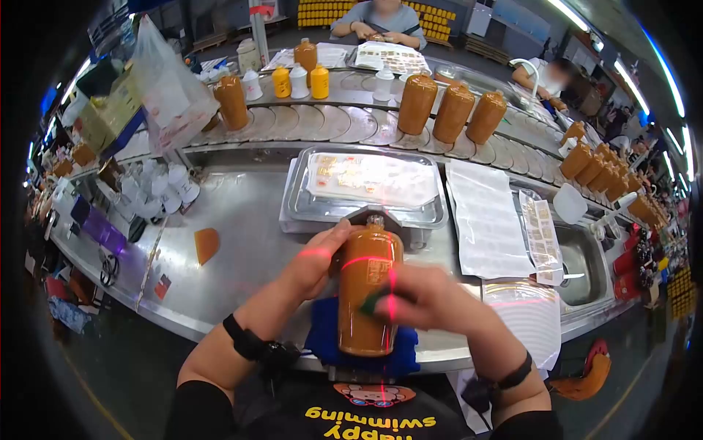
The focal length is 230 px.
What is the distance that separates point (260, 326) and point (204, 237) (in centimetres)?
26.8

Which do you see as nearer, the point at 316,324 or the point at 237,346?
the point at 237,346

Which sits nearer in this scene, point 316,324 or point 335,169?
point 316,324

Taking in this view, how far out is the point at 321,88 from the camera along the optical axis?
0.573 m

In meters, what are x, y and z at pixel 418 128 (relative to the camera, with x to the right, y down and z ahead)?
(0.152, -0.280, 0.556)

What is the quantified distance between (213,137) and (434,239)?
65.3cm

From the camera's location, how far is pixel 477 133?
56.6 centimetres

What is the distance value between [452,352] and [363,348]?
7.03 inches

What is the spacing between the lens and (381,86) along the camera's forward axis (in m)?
0.595

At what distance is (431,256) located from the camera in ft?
1.420

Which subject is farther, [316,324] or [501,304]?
[501,304]

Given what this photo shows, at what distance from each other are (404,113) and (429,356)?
55.4cm

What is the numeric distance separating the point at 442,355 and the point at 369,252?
0.229 m

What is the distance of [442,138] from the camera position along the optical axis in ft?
1.871

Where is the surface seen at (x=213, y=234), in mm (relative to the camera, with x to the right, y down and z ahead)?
(-311, 7, 396)

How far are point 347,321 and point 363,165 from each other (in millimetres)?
316

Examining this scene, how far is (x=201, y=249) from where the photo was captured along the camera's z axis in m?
0.379

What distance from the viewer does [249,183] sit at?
49.9cm

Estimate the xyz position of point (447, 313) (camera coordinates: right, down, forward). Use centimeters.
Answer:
(8.4, 8.2, 20.3)

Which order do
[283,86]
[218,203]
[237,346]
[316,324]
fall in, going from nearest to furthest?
[237,346], [316,324], [218,203], [283,86]

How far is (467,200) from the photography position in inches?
19.67

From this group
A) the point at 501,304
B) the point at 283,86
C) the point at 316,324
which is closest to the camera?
the point at 316,324

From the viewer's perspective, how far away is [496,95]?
1.519 ft
